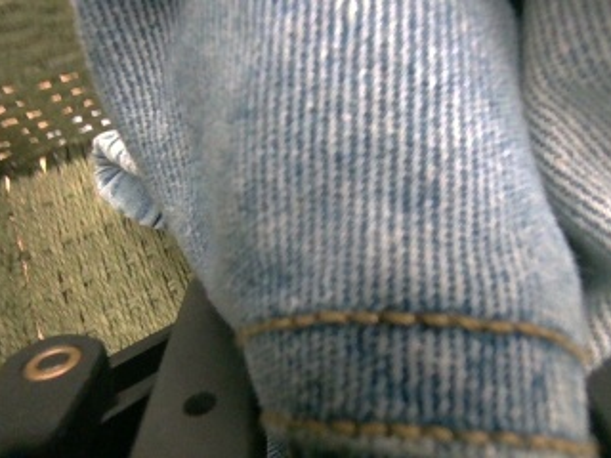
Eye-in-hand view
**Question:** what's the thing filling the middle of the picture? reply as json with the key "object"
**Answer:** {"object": "blue denim fabric with a stitched hem"}

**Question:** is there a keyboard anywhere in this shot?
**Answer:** no, none in view

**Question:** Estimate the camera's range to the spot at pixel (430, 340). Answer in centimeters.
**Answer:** Its depth is about 4.9 cm.

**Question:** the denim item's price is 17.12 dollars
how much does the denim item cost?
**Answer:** the denim item costs 17.12 dollars.

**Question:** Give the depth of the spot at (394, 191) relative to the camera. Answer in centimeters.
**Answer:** Approximately 5.3 cm.

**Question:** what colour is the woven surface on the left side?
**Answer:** olive green

